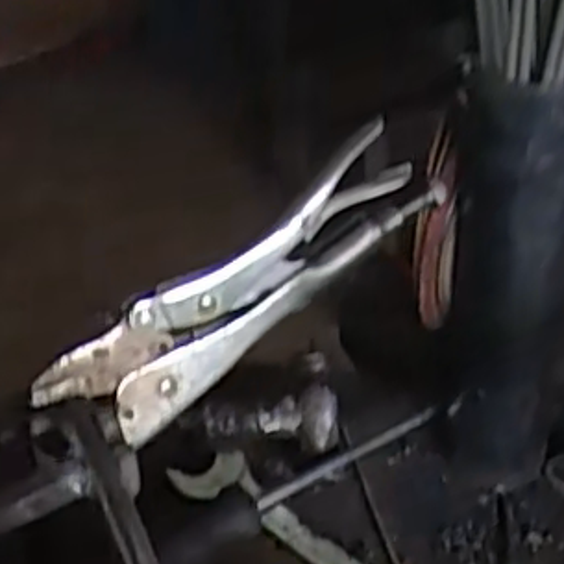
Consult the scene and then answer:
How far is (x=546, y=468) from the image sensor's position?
0.531 metres

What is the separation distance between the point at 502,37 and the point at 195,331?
0.165 m

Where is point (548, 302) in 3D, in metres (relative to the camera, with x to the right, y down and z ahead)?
(0.116, 0.009, 0.466)

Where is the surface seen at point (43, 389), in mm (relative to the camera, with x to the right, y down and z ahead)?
(-84, 38, 369)

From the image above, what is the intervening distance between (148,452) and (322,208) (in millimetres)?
163

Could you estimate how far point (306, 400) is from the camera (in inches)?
20.29

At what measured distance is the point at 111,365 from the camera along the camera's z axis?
38.2cm

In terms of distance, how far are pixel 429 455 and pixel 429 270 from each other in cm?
11.6

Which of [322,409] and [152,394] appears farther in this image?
[322,409]

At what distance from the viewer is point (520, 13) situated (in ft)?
1.325

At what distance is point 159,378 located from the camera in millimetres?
389

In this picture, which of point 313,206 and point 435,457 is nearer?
point 313,206

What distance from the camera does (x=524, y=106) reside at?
0.410m

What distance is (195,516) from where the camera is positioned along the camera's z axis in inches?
18.48

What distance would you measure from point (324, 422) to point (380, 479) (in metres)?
0.049

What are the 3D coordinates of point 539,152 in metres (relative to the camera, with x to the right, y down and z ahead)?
(0.100, -0.051, 0.416)

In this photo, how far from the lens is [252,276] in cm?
40.2

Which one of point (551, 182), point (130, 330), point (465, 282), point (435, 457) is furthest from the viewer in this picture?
point (435, 457)

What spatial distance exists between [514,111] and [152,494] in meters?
0.237

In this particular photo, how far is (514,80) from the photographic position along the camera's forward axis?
41.1cm

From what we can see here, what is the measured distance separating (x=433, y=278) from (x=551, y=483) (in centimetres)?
12.9

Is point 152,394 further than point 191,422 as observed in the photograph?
No

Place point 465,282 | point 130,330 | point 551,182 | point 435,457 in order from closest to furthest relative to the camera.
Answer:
point 130,330, point 551,182, point 465,282, point 435,457
